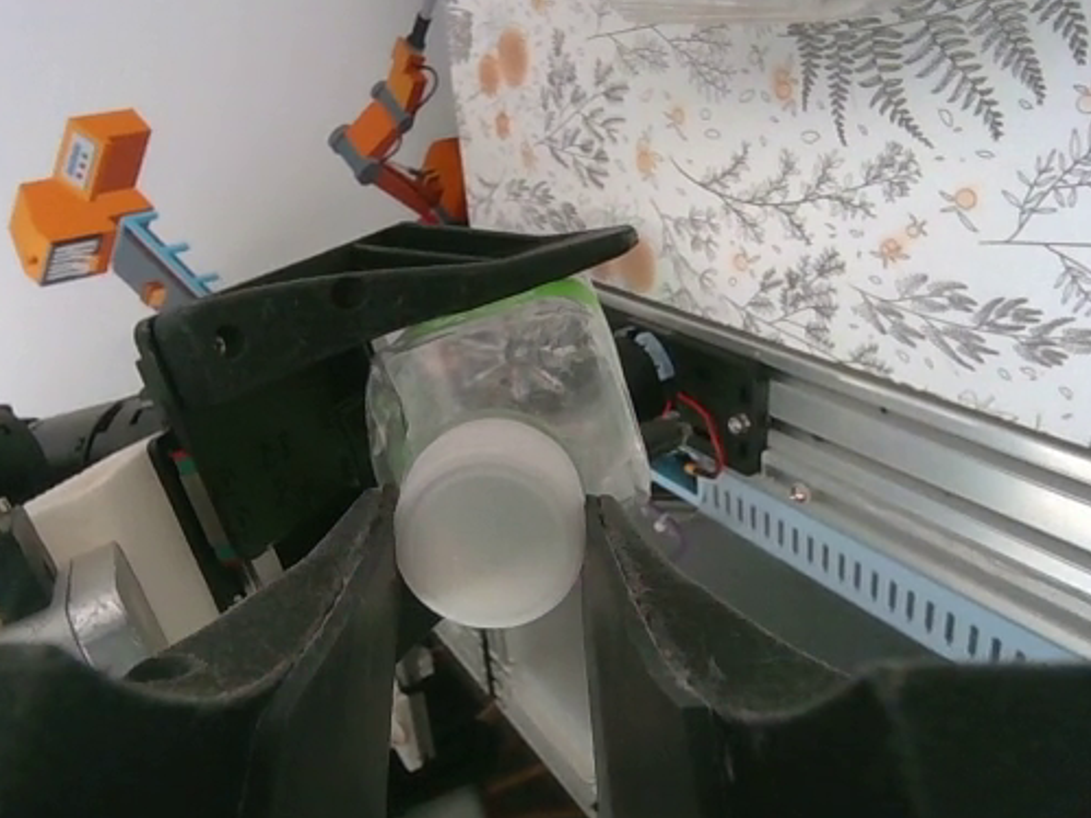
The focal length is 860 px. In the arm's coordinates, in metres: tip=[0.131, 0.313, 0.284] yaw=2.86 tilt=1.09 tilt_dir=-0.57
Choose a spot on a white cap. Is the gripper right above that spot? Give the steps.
White cap: pixel (484, 523)
Spot straight below the gripper: right of the image
Offset right in the image: about 0.007 m (as if seen from straight overhead; perspective puts the point's pixel left of the landing spot)
Offset up in the image: about 0.004 m
Image right, in the arm's axes = (cos(yaw), sin(yaw)) = (cos(2.86), sin(2.86)) = (-0.961, 0.278)
Image up, in the arm's axes = (-sin(yaw), cos(yaw)) = (-0.278, -0.961)
Move = offset right * image right + offset up * image up = 0.007 * (-0.961, 0.278) + 0.004 * (-0.278, -0.961) = (-0.008, -0.002) m
New position = tip + move = (0.131, 0.313) + (-0.008, -0.002) = (0.123, 0.311) m
Distance to move = sqrt((-0.008)^2 + (-0.002)^2) = 0.008 m
Lined up (within 0.02 m)? 0.008 < 0.02, so yes
